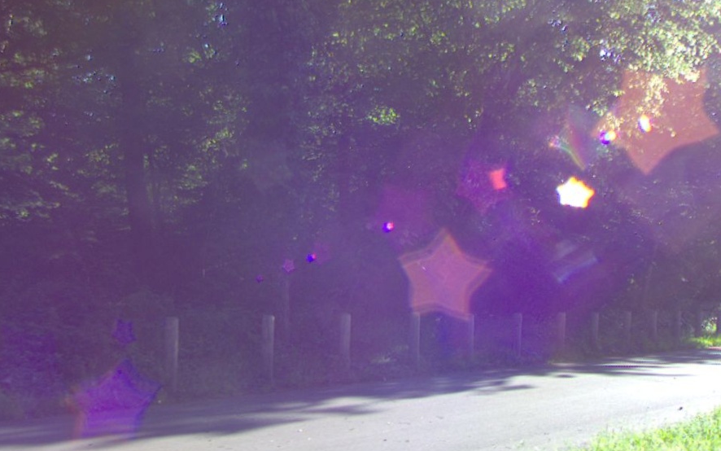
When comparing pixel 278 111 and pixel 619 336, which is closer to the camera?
pixel 278 111

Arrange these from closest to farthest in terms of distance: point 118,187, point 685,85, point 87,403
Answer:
point 87,403 → point 685,85 → point 118,187

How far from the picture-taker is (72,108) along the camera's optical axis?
17.6 meters

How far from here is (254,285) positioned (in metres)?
12.4

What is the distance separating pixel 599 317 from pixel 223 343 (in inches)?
528

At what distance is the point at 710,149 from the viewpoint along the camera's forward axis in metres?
22.1

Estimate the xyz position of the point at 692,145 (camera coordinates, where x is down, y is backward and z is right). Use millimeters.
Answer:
(-1822, -21507, 7871)

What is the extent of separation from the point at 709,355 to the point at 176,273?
14.1 metres

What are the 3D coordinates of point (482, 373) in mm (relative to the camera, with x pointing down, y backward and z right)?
(2204, -12842, 1826)

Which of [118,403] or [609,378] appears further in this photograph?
[609,378]

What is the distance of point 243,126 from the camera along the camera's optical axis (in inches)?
482

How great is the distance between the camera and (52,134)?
15.9 metres

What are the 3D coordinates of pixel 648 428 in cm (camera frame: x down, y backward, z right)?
(198, -866, 284)

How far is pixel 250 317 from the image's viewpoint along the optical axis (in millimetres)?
12107

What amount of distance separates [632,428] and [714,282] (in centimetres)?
2488

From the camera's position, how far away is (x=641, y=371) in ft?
47.7

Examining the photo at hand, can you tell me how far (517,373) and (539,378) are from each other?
1.71ft

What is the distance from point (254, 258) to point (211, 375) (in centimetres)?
281

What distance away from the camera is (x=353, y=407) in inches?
358

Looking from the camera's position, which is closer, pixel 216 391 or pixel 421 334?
pixel 216 391

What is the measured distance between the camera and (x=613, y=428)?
8.82m

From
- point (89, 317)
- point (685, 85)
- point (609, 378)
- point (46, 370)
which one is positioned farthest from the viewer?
point (685, 85)

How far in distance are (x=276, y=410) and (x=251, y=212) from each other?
4.48 metres
